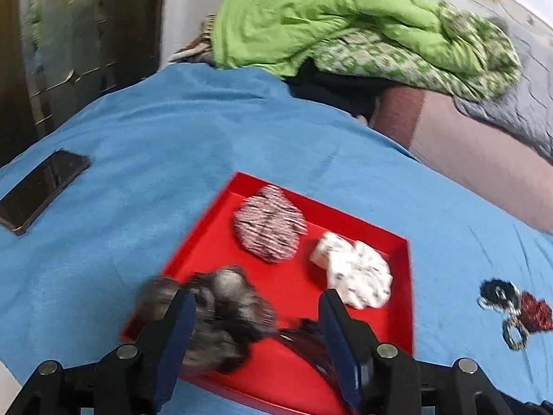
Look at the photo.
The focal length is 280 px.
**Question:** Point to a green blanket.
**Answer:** (x=344, y=19)

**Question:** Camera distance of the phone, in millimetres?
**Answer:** 293 millimeters

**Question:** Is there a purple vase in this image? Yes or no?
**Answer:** no

